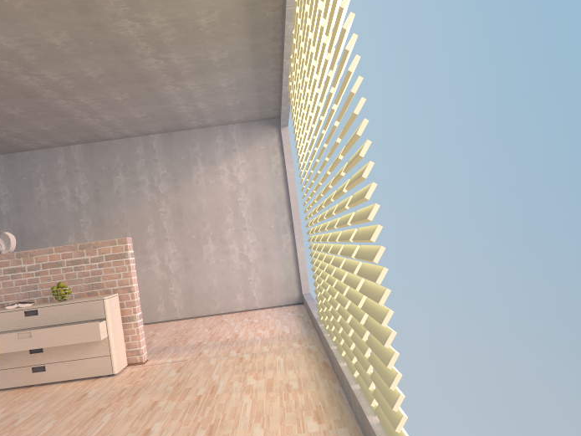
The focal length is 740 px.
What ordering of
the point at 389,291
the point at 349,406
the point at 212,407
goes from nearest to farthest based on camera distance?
the point at 389,291
the point at 349,406
the point at 212,407

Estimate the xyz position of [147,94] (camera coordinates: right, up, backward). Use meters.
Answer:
(-1.41, 1.22, -7.34)

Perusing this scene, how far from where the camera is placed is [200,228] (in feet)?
32.0

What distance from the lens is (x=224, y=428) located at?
3.53 meters

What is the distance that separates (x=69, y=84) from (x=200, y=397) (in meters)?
3.41

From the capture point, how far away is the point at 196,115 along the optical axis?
8.86m

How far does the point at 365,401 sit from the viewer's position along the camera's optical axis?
3.13 meters

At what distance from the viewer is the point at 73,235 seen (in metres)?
9.72

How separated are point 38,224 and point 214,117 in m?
2.78

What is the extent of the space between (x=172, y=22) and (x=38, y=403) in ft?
9.03

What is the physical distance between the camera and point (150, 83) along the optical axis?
691 centimetres

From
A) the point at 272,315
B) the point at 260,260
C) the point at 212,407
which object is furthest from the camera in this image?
the point at 260,260

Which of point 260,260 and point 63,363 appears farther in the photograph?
point 260,260

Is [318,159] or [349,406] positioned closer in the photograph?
[349,406]

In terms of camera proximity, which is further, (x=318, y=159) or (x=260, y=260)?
(x=260, y=260)

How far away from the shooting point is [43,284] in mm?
6066

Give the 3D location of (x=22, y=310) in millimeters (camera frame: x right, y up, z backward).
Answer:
(-2055, -704, -5614)

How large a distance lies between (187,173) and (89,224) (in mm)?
1455

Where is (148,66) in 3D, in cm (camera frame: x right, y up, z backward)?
(-120, 128, -630)

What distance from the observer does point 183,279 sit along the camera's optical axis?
9.72 meters

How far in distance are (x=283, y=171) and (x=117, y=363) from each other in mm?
4660

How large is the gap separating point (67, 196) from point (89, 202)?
31 centimetres

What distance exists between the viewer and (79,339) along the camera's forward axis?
540cm
